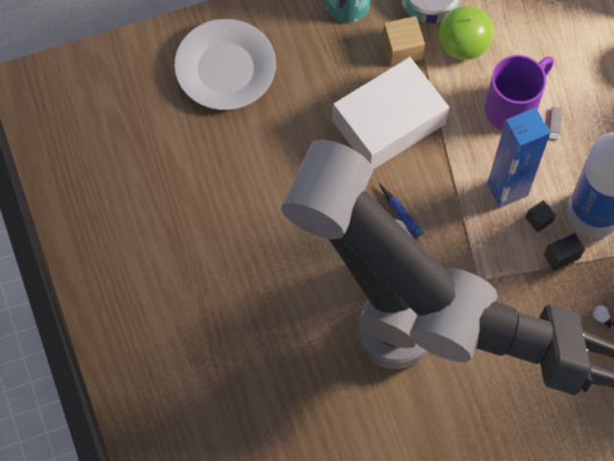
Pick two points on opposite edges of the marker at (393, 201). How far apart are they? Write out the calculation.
Real span ≈ 9.6 cm
Edges: (379, 183), (420, 236)
Span in the image = sqrt((420 - 379)^2 + (236 - 183)^2) = 67 px
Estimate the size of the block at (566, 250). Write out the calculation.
Real span ≈ 5.1 cm
Edges: (547, 260), (581, 243)
Span in the image = sqrt((581 - 547)^2 + (260 - 243)^2) = 38 px
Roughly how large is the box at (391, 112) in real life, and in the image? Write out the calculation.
Real span ≈ 14.1 cm
Edges: (347, 140), (433, 86)
Span in the image = sqrt((433 - 347)^2 + (140 - 86)^2) = 102 px
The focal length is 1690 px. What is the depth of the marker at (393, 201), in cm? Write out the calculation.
Distance from the camera = focal length * real span / span in the image = 1690 * 9.6 / 67 = 242.1 cm
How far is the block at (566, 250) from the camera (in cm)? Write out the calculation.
Distance from the camera = focal length * real span / span in the image = 1690 * 5.1 / 38 = 226.8 cm
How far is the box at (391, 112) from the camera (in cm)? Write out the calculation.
Distance from the camera = focal length * real span / span in the image = 1690 * 14.1 / 102 = 233.6 cm
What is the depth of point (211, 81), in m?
2.424
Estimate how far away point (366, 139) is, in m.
2.333
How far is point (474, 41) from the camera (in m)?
2.386
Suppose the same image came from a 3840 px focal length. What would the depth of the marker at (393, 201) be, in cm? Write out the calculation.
Distance from the camera = focal length * real span / span in the image = 3840 * 9.6 / 67 = 550.2 cm
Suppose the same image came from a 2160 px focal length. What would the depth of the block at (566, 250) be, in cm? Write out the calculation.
Distance from the camera = focal length * real span / span in the image = 2160 * 5.1 / 38 = 289.9 cm
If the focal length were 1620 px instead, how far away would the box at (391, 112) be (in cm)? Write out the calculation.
Distance from the camera = focal length * real span / span in the image = 1620 * 14.1 / 102 = 223.9 cm
